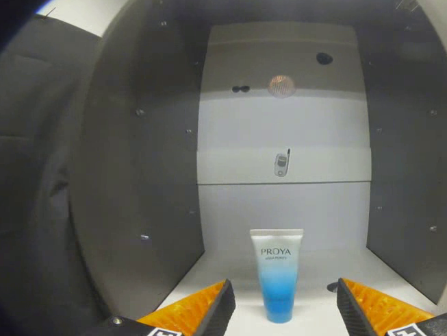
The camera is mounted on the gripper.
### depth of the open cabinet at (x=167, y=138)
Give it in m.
Close to 0.325m.

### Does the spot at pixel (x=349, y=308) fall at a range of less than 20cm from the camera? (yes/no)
Yes.

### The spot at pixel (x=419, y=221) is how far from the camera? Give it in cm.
Maybe 19.0cm.

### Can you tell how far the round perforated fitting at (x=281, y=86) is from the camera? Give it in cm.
That's 39.8cm.

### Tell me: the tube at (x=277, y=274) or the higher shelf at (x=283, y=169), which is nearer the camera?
That would be the tube.

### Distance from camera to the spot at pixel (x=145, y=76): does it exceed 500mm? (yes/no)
No.

